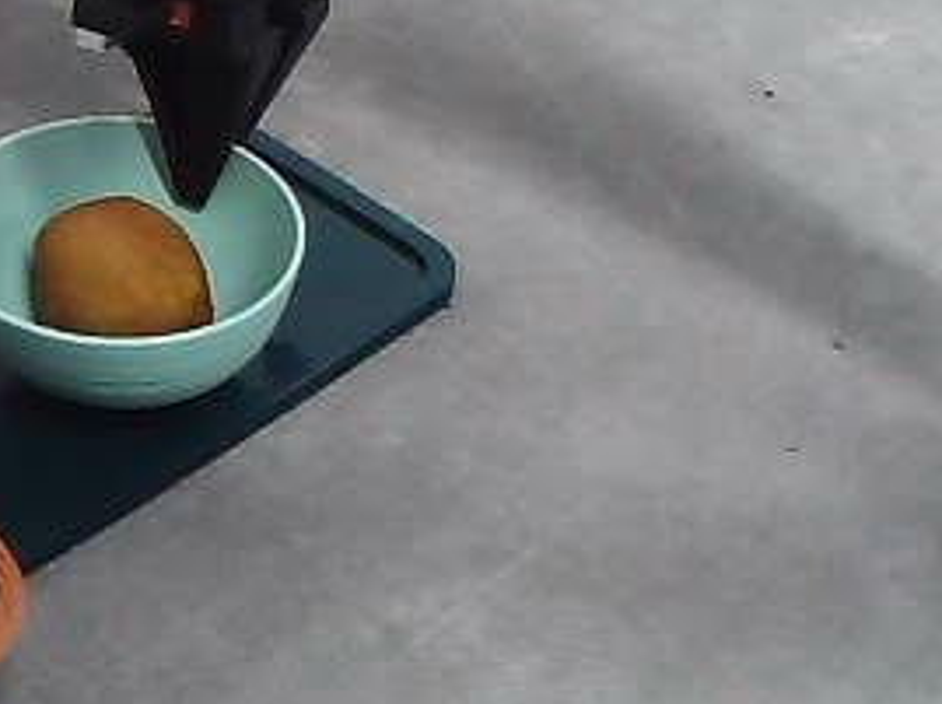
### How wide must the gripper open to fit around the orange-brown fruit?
2.2 inches

